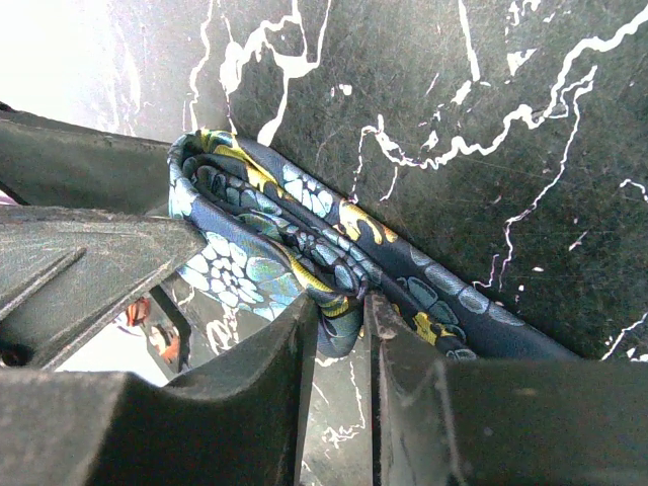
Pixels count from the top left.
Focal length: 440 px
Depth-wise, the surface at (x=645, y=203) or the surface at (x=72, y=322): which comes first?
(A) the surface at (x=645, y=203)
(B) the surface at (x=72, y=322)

(A)

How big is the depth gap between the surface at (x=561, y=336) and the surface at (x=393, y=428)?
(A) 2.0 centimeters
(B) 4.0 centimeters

(B)

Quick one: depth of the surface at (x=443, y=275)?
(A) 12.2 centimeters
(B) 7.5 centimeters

(A)

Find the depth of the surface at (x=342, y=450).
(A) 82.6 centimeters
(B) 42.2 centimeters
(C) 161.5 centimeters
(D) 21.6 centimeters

(D)

